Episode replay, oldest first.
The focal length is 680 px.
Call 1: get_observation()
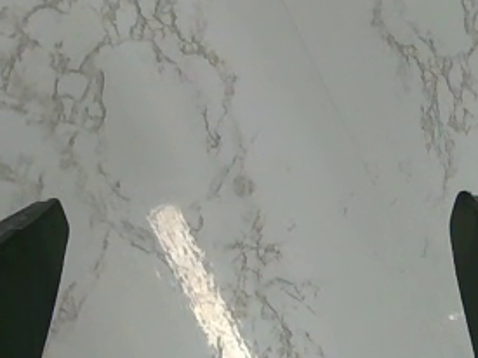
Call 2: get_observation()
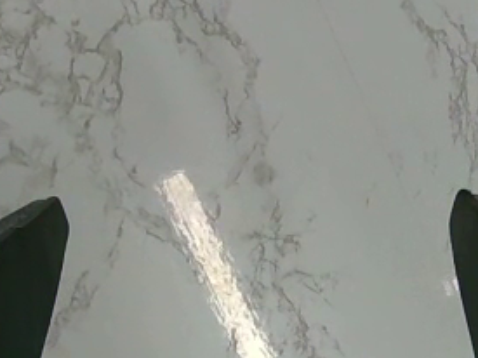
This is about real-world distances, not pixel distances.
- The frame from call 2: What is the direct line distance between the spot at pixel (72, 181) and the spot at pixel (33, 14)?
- The distance is about 0.086 m.
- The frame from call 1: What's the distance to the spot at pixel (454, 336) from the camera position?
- I'd say 0.432 m.
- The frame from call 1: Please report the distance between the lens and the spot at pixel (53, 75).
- Roughly 0.360 m.
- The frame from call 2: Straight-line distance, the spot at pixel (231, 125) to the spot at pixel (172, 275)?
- My estimate is 0.086 m.
